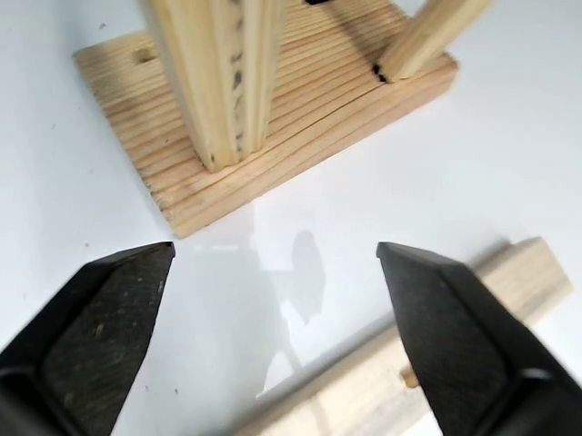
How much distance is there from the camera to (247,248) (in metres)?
0.162

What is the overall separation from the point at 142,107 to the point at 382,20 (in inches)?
7.15

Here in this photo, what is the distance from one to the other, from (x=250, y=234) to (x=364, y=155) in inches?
3.82

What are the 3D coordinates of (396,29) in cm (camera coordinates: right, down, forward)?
(8.0, -14.9, 20.2)

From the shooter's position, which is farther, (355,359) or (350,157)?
(350,157)

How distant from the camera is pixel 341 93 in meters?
0.177

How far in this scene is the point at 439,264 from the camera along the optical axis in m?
0.070

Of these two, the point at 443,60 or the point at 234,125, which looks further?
the point at 443,60

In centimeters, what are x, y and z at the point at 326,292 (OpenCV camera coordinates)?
(2.3, 3.3, 15.8)

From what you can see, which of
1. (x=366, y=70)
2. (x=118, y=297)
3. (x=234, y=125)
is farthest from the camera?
(x=366, y=70)

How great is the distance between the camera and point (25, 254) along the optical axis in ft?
0.474

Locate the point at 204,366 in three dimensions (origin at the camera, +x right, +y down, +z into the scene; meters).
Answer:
(-0.041, 0.066, 0.139)

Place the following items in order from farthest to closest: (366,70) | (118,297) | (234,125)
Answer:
(366,70)
(234,125)
(118,297)

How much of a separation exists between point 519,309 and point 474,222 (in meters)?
0.060

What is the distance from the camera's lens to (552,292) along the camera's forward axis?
0.150 m

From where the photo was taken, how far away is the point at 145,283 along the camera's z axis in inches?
3.19

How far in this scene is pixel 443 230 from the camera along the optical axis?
0.178 meters

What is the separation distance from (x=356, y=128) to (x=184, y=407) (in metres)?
0.184

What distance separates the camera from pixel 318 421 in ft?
0.387

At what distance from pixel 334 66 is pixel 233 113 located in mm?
107

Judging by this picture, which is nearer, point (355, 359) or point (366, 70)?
point (355, 359)

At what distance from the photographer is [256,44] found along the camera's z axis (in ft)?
0.298

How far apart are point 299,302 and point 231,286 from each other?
3.9 centimetres
